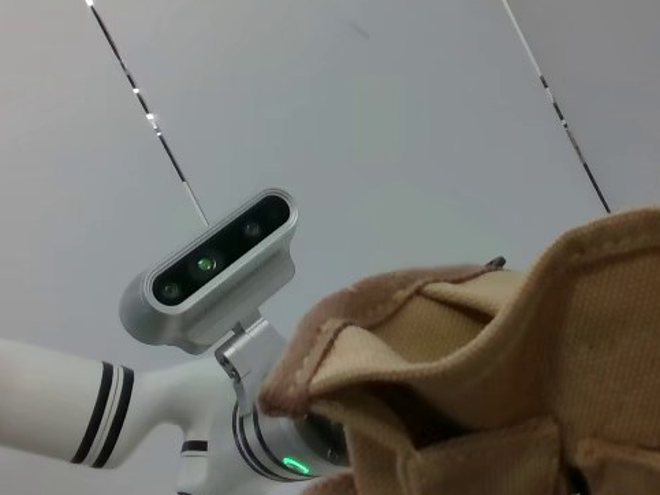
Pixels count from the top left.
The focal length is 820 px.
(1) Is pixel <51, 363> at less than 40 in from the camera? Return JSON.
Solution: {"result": true}
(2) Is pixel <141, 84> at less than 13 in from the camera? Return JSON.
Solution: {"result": false}
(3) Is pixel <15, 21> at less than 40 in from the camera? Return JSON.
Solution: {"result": true}
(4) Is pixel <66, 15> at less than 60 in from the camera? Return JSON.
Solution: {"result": true}
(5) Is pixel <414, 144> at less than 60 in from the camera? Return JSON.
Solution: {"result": true}
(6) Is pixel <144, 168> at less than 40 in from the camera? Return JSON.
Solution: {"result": true}
